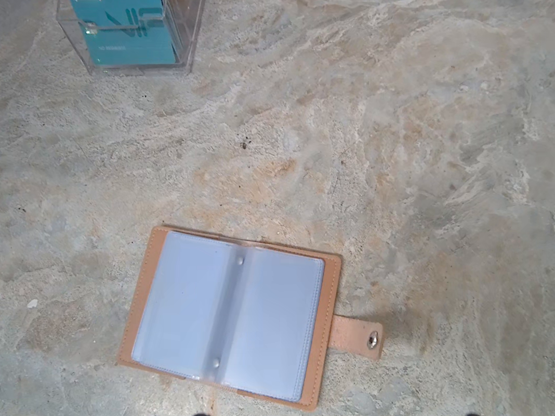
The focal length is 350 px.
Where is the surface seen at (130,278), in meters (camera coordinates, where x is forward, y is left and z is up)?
(0.310, 0.119, -0.056)

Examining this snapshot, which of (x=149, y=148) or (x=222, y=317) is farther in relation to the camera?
(x=149, y=148)

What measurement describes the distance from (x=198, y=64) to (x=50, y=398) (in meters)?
0.294

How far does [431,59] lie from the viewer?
29.9 centimetres

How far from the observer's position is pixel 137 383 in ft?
0.923

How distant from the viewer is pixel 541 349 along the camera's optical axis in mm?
211

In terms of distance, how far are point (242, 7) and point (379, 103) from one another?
0.171 meters

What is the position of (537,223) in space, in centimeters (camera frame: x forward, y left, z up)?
(23.6, -19.5, -1.1)

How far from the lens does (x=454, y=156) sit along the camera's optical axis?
268 millimetres

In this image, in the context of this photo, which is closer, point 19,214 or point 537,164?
point 537,164

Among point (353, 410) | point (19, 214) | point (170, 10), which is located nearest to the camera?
point (353, 410)

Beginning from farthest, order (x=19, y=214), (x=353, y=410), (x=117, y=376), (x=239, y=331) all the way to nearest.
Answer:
1. (x=19, y=214)
2. (x=117, y=376)
3. (x=239, y=331)
4. (x=353, y=410)

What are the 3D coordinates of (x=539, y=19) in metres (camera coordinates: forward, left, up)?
(0.284, -0.227, 0.152)

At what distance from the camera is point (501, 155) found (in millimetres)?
258

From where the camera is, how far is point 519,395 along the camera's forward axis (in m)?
0.207

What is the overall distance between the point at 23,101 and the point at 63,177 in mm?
101

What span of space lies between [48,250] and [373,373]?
0.295 metres

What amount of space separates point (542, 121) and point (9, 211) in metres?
0.471

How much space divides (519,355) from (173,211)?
0.290 m

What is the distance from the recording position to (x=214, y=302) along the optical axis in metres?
0.270

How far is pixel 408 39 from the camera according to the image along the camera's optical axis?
311 millimetres

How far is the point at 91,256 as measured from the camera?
0.326 m

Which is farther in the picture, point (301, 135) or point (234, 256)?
point (301, 135)
